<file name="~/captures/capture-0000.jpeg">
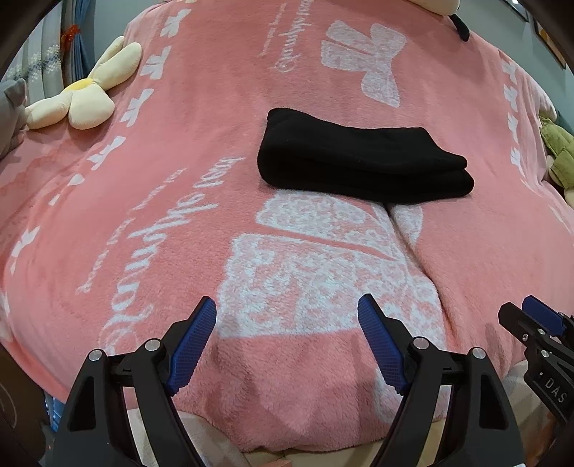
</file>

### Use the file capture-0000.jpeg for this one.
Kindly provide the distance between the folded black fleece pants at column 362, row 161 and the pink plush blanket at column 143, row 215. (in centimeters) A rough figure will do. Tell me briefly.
The distance is about 24cm.

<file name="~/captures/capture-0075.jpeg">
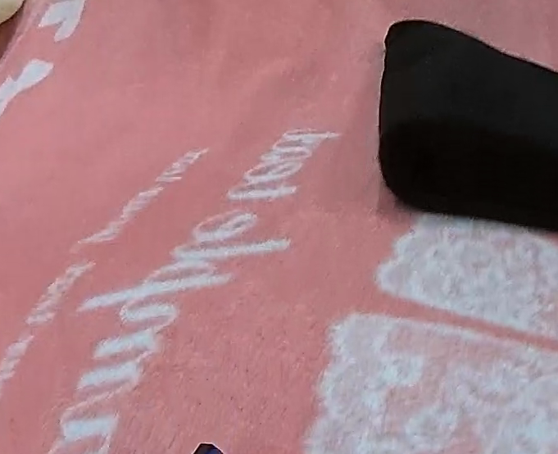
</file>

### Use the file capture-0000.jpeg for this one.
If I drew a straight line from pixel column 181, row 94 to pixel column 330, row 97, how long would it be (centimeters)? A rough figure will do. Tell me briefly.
roughly 34cm

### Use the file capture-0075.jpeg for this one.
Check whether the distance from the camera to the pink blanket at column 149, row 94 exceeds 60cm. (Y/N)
N

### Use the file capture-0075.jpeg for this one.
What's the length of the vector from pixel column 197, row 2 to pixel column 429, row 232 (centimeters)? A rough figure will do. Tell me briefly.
Best guess: 36cm.

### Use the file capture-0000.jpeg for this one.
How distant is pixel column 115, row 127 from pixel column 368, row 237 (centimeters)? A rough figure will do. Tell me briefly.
It's about 65cm.

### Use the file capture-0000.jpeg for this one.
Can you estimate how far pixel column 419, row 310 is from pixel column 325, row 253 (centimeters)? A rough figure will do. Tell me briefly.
About 9cm, straight-line.

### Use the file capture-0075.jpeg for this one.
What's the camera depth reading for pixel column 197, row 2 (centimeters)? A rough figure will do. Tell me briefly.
The depth is 47cm.

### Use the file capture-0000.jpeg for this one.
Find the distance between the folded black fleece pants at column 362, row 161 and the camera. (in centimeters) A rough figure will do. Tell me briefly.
The folded black fleece pants at column 362, row 161 sits about 23cm away.

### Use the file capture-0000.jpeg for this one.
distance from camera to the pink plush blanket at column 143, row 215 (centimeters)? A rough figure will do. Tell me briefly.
It's about 20cm away.

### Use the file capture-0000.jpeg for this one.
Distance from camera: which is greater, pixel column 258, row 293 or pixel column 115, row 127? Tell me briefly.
Pixel column 115, row 127 sits farther back.

